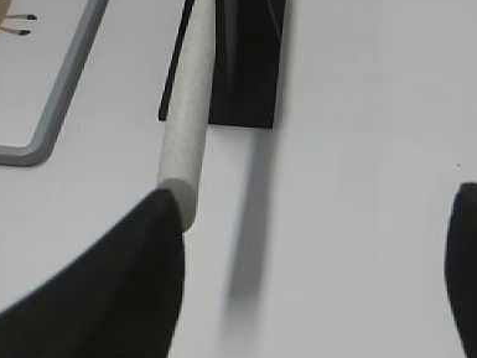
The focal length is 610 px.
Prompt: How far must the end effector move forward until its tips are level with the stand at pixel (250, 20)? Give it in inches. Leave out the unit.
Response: 13.1

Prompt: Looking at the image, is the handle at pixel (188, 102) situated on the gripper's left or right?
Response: left

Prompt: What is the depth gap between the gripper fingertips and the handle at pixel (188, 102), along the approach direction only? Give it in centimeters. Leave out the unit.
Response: 16.1

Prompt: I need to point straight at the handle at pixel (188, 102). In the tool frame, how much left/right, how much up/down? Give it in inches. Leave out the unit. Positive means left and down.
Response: 2.3, 1.6

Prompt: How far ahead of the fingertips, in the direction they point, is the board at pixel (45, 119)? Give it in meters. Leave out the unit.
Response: 0.265

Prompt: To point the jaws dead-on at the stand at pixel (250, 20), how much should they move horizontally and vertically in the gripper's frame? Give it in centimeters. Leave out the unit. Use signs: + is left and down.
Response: 4.4, 5.1

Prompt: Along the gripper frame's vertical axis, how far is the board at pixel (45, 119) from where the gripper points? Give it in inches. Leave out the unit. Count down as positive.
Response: 3.8

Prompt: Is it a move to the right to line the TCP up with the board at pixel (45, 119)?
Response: No

